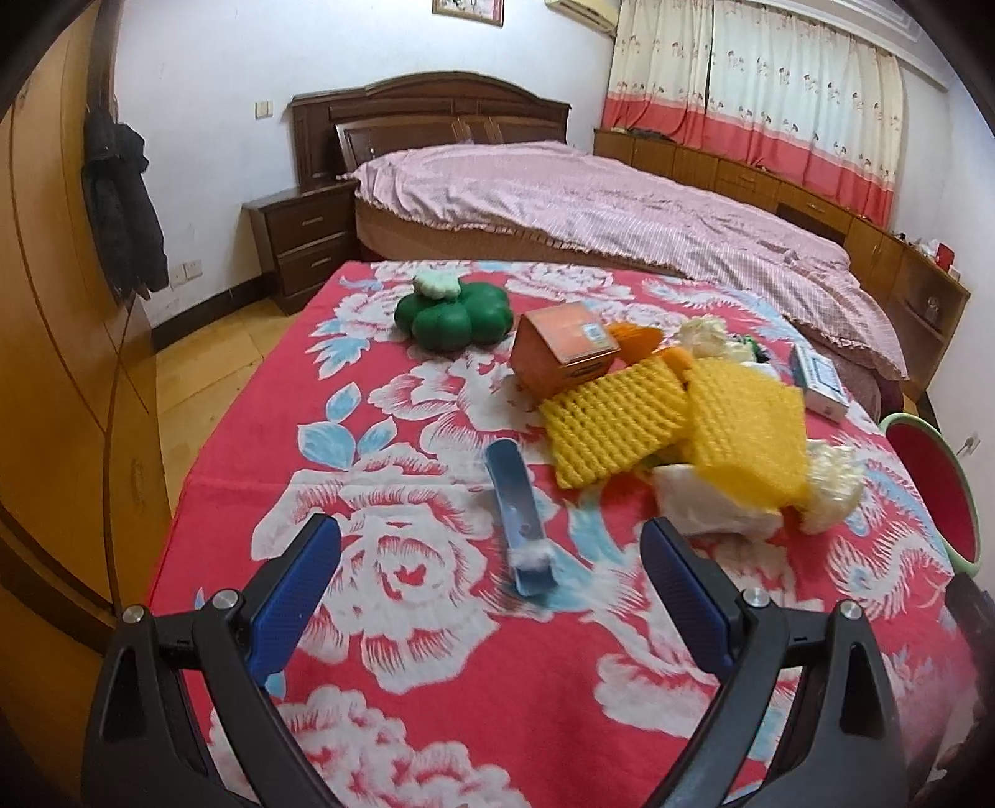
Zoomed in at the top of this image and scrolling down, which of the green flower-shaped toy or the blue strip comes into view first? the green flower-shaped toy
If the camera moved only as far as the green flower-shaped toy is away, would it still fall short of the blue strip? no
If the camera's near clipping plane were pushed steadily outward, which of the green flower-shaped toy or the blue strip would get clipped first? the blue strip
